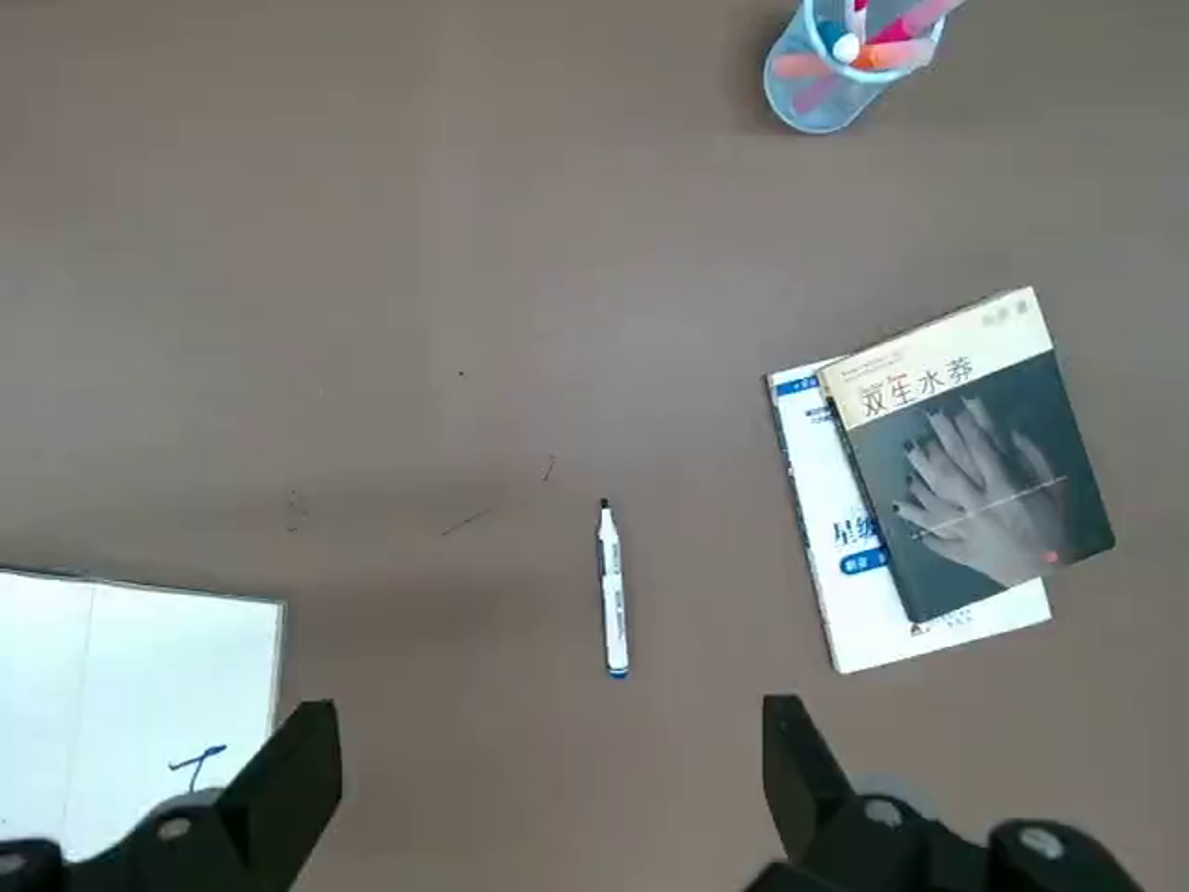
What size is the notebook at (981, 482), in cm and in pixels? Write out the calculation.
Actual size: about 20.8 cm
Endpoints: (924, 326), (1019, 582)
Apparent size = sqrt((1019 - 924)^2 + (582 - 326)^2) = 273 px
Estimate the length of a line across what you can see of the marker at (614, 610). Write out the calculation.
Actual size: about 13.6 cm
Endpoints: (607, 500), (619, 676)
Apparent size = sqrt((619 - 607)^2 + (676 - 500)^2) = 176 px
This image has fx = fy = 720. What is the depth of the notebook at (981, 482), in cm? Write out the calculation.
Depth = focal length * actual size / apparent size = 720 * 20.8 / 273 = 54.9 cm
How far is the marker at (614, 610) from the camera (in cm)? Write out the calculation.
Depth = focal length * actual size / apparent size = 720 * 13.6 / 176 = 55.6 cm
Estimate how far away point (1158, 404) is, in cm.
56.3
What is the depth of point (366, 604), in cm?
54.8
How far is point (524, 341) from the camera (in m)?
0.54
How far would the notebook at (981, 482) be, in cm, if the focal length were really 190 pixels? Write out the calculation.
Depth = focal length * actual size / apparent size = 190 * 20.8 / 273 = 14.5 cm
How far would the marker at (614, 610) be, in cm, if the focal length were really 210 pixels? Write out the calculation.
Depth = focal length * actual size / apparent size = 210 * 13.6 / 176 = 16.2 cm
